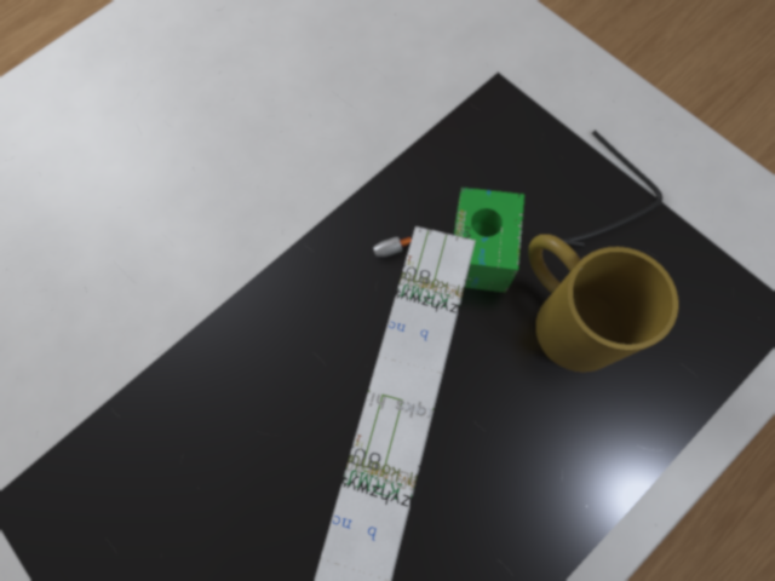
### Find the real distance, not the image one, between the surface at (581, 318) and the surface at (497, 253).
around 9 centimetres

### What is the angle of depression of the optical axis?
around 72 degrees

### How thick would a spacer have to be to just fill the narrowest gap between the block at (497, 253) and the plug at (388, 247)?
around 3 centimetres

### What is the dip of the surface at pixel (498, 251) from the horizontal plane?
around 0 degrees

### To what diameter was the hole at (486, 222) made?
around 2 centimetres

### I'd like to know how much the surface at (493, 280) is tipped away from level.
around 90 degrees

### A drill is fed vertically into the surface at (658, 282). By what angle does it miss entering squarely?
around 90 degrees

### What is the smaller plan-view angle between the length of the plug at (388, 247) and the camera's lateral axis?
around 18 degrees

